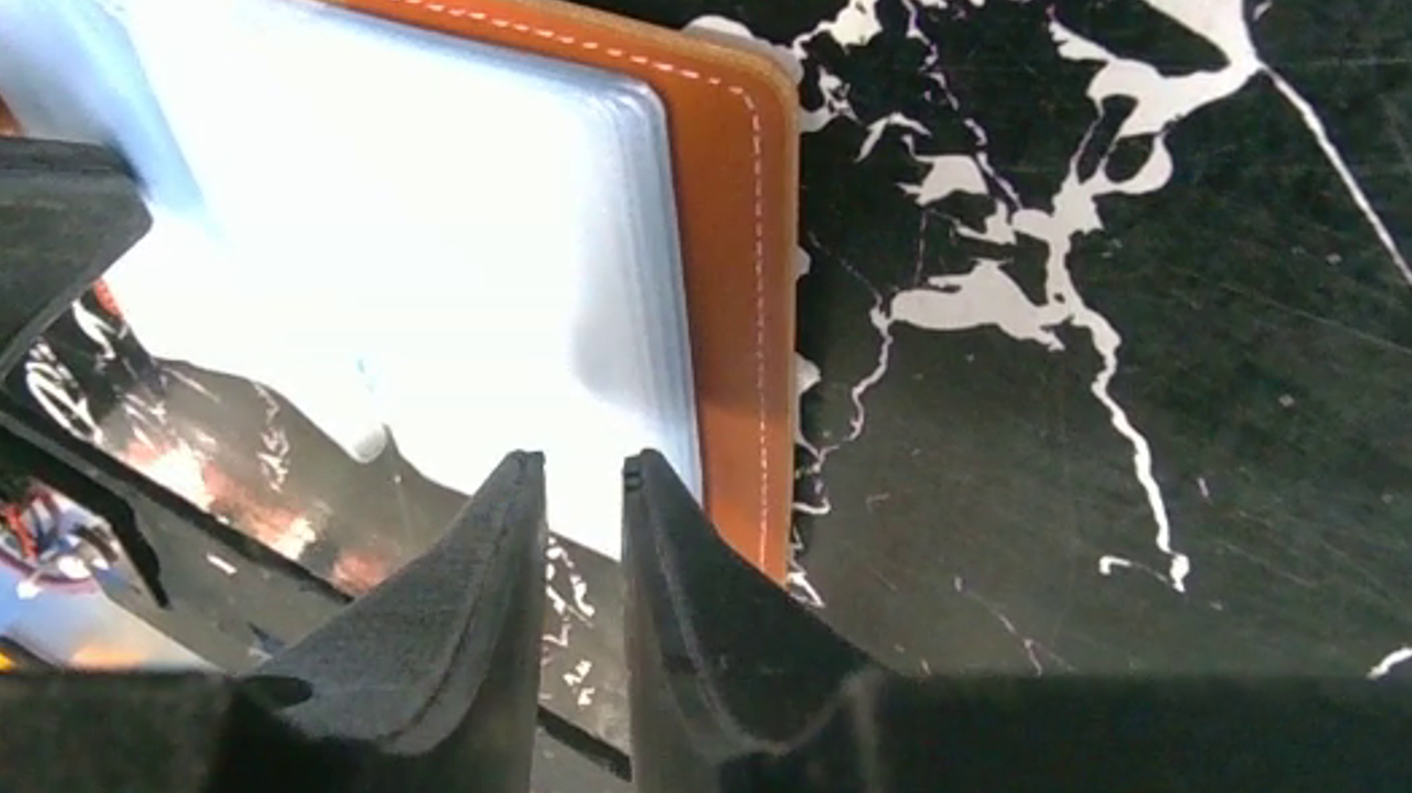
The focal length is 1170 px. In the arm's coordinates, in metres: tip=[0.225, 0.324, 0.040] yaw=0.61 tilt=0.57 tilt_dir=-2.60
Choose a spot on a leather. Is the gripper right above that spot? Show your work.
Leather: at (722, 87)
Where the gripper would land: (640, 390)
Gap right in the picture ≈ 0.006 m
Gap up in the picture ≈ 0.050 m
Picture right, in the arm's axes = (cos(yaw), sin(yaw)) = (cos(0.61), sin(0.61)) = (0.820, 0.573)
Picture up, in the arm's axes = (-sin(yaw), cos(yaw)) = (-0.573, 0.820)
Move = gap right × picture right + gap up × picture up = 0.006 × (0.820, 0.573) + 0.050 × (-0.573, 0.820) = (-0.024, 0.044) m
New position = tip + move = (0.225, 0.324) + (-0.024, 0.044) = (0.201, 0.368) m
Distance to move = √((-0.024)² + 0.044²) = 0.050 m
Lined up (within 0.02 m)? 0.050 ≥ 0.02, so no
